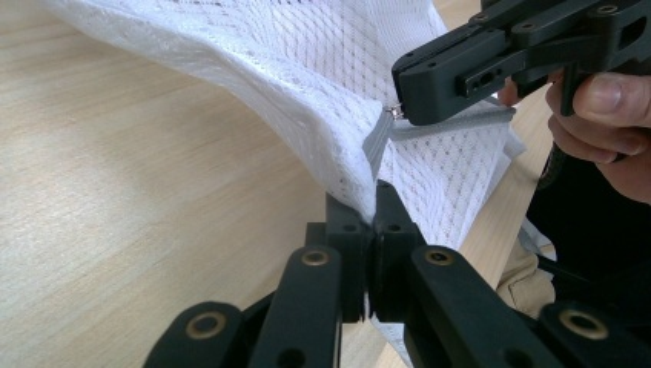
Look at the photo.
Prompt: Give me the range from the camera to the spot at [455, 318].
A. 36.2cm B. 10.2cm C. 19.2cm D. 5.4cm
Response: D

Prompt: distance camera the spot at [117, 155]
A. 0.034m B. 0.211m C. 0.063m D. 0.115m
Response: D

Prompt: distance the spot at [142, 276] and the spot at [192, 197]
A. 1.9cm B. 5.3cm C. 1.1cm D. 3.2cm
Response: D

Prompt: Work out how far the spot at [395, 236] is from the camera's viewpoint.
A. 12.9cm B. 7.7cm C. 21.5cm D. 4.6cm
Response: B

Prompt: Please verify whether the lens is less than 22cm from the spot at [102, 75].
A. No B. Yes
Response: B

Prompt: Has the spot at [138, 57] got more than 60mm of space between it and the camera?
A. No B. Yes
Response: B

